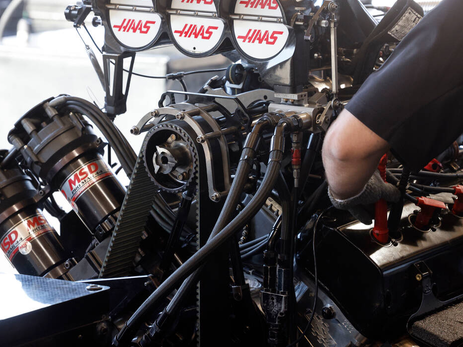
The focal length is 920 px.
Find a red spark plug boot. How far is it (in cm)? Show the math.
Pixel: (381, 210)
Opposite edges: (379, 242), (384, 154)
Span in the image = sqrt((384 - 379)^2 + (242 - 154)^2) = 88 px
Physical span ≈ 15.9 cm
Depth = focal length * physical span / span in the image = 920 * 15.9 / 88 = 166.2 cm
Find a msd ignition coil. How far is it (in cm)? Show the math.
Pixel: (70, 164)
Opposite edges: (29, 110), (114, 224)
Span in the image = sqrt((114 - 29)^2 + (224 - 110)^2) = 142 px
Physical span ≈ 27.8 cm
Depth = focal length * physical span / span in the image = 920 * 27.8 / 142 = 180.1 cm
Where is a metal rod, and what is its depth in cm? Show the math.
Pixel: (334, 57)
Opposite edges: (333, 18), (335, 95)
Span in the image = sqrt((335 - 333)^2 + (95 - 18)^2) = 77 px
Physical span ≈ 13.7 cm
Depth = focal length * physical span / span in the image = 920 * 13.7 / 77 = 163.7 cm
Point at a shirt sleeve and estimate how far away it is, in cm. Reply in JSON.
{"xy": [440, 75], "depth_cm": 126.3}
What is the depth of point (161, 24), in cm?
170.8
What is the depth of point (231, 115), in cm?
165.5
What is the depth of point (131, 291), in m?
1.636
